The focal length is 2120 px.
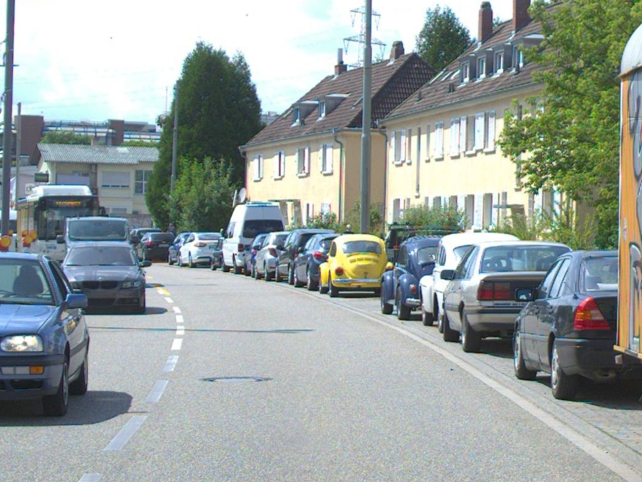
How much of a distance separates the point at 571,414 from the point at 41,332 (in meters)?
4.53

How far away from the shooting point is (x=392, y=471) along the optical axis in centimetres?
1352

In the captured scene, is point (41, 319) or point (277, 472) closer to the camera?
point (277, 472)

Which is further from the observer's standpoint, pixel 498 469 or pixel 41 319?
pixel 41 319

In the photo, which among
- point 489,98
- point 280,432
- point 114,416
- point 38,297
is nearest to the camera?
point 280,432

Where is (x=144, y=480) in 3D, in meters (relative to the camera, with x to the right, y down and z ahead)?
(-1.08, 1.46, 13.05)

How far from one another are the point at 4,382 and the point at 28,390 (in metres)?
0.21

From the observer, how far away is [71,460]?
46.6 feet

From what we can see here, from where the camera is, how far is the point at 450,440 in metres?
15.6

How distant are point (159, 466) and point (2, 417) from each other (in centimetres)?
399

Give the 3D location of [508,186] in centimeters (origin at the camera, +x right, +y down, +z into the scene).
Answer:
(681, -195, 7665)

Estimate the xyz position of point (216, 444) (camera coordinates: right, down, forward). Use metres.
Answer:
(-0.75, 1.46, 15.29)

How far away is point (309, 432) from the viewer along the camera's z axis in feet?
53.2

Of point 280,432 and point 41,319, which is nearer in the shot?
point 280,432

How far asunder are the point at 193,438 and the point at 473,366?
864cm

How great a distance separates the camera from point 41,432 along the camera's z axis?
636 inches

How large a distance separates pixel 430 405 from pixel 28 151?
47.5 m

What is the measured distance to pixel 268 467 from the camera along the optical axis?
13875 mm

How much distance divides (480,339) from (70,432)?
1333 centimetres

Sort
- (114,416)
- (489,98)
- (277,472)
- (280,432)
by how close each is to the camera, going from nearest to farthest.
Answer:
(277,472), (280,432), (114,416), (489,98)

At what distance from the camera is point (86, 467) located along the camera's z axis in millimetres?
13776

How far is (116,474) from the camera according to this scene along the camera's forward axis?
13.4 meters

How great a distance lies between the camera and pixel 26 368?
17821 mm
